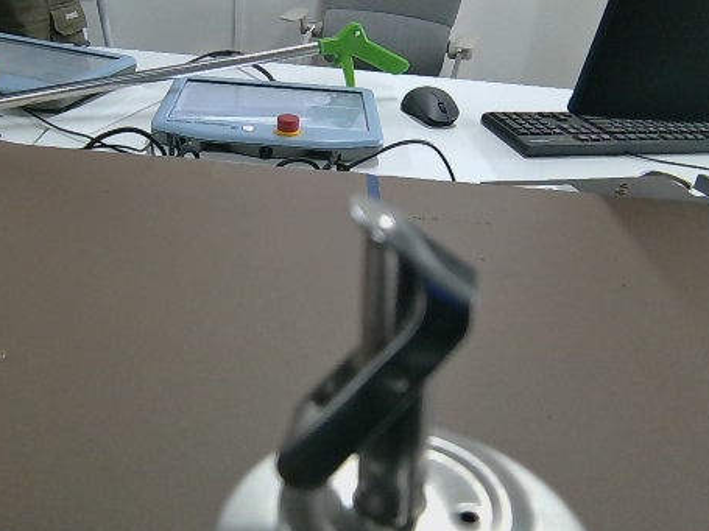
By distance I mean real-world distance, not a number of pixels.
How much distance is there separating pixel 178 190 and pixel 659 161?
29.78 inches

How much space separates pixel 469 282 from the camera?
0.565 ft

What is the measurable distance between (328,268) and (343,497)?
1.011ft

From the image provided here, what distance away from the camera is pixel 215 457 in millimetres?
341

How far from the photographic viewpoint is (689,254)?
1.912 ft

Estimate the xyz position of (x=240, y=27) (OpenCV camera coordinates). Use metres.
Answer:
(-0.388, -0.816, 2.414)

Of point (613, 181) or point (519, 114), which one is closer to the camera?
point (613, 181)

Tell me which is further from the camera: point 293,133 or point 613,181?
point 293,133

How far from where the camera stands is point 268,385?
388mm

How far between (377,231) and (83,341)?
27.6cm

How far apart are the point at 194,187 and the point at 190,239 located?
0.085m

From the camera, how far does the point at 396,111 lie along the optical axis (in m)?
1.101

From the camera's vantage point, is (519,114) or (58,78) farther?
(519,114)

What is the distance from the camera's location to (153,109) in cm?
99.7

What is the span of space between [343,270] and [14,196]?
256 mm

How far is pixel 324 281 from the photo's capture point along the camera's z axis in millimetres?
483

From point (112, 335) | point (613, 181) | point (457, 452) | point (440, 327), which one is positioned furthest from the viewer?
point (613, 181)

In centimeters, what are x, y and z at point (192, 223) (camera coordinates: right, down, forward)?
(-12.1, -3.1, 52.9)

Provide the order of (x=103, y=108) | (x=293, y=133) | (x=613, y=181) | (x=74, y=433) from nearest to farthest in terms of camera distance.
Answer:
(x=74, y=433)
(x=613, y=181)
(x=293, y=133)
(x=103, y=108)

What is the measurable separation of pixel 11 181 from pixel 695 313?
0.512 meters

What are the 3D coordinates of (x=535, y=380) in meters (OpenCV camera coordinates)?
(0.103, 0.066, 0.423)

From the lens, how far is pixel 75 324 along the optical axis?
41.0 cm

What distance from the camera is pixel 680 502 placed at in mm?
357
